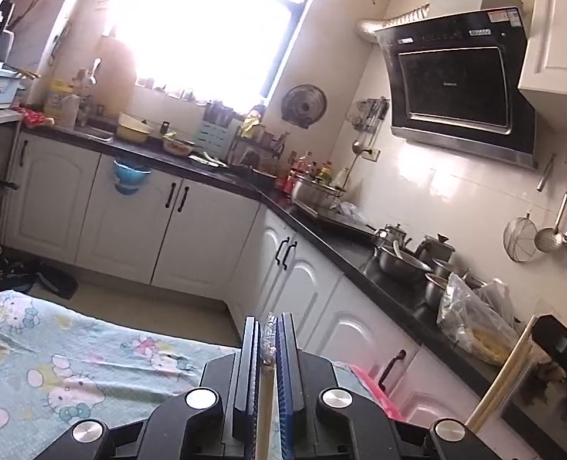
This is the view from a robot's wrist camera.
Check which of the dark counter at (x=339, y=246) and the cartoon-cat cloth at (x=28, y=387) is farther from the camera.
The dark counter
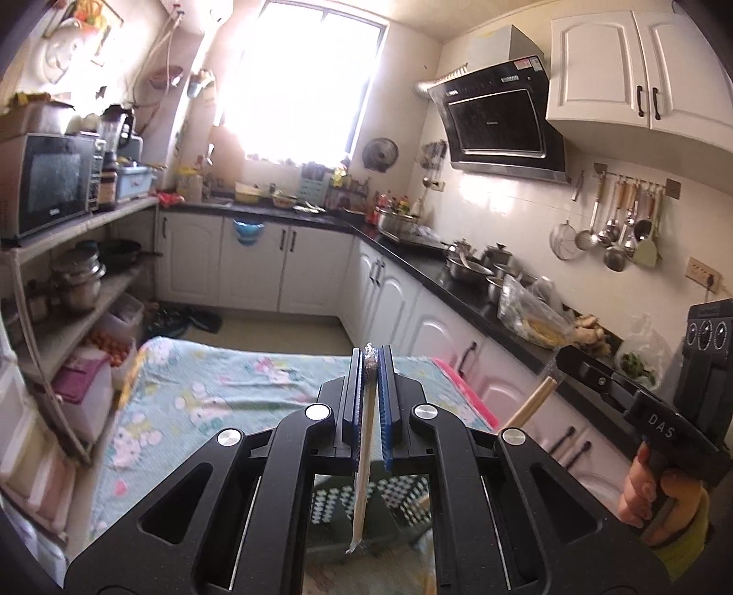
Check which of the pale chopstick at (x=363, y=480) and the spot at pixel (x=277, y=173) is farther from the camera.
The spot at pixel (x=277, y=173)
